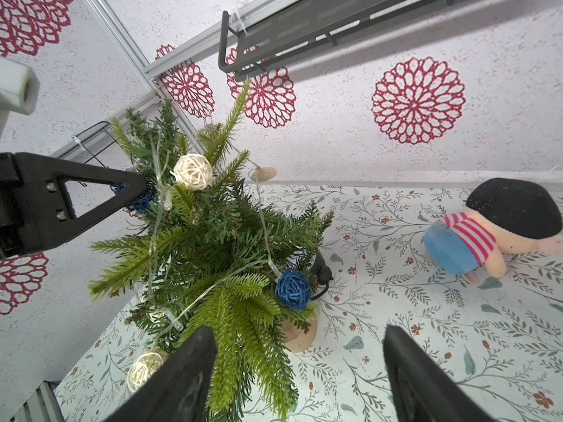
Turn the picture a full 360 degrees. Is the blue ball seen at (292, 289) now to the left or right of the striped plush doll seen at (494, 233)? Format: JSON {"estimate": "left"}
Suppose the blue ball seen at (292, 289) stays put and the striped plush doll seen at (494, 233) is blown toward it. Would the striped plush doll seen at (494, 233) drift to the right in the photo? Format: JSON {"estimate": "no"}
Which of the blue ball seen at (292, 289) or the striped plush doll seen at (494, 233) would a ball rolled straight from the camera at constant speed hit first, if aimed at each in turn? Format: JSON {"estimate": "the blue ball"}
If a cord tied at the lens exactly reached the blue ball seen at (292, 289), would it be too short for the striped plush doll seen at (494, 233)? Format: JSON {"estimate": "yes"}
